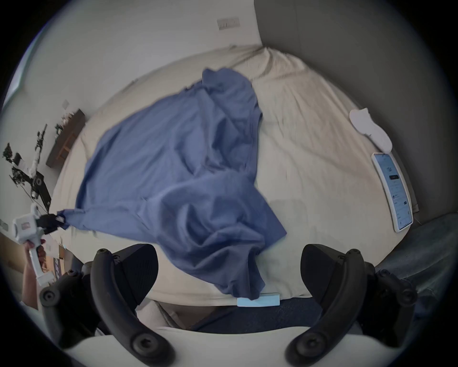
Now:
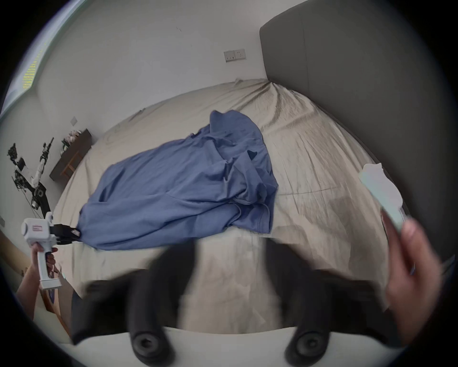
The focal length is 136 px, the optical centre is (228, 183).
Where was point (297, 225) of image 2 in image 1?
[282, 147]
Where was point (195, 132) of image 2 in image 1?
[188, 86]
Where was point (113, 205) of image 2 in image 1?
[111, 158]
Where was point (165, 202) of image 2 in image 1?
[159, 141]
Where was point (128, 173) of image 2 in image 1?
[125, 130]
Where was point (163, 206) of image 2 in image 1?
[158, 144]
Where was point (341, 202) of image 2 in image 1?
[327, 134]
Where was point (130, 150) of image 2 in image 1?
[126, 113]
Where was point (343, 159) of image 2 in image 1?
[330, 104]
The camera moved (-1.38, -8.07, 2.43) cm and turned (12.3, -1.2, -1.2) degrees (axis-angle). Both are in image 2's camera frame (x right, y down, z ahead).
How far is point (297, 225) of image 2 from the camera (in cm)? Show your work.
Match in image 1: (282, 147)
Lens distortion: too large to triangulate
Estimated depth: about 19.5 cm
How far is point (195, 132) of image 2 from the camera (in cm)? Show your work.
Match in image 1: (188, 86)
Lens distortion: too large to triangulate
Estimated depth: about 44.5 cm
